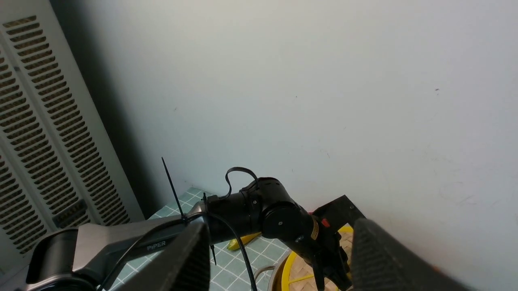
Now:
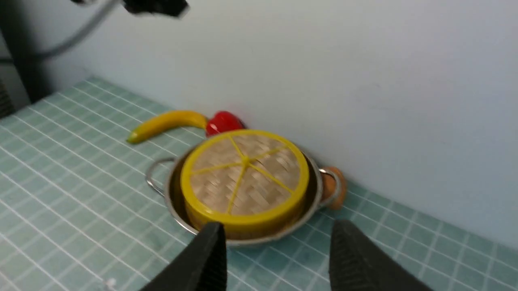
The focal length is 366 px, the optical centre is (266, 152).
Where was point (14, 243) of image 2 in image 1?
out of view
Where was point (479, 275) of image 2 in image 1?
out of view
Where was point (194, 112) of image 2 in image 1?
hidden
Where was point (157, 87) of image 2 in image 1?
hidden
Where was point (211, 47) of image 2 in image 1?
[295, 160]
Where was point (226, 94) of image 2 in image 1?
[312, 198]
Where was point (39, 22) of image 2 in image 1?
[149, 148]
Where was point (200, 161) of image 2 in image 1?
[298, 271]
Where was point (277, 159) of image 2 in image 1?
hidden
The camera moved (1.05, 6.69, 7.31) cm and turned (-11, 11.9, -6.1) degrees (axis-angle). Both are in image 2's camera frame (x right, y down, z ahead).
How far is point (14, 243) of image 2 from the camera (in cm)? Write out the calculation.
Same point in image 1: out of view, so can't triangulate
Estimated depth: about 61.0 cm
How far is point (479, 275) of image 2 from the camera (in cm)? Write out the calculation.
Same point in image 1: out of view, so can't triangulate
Estimated depth: about 59.6 cm
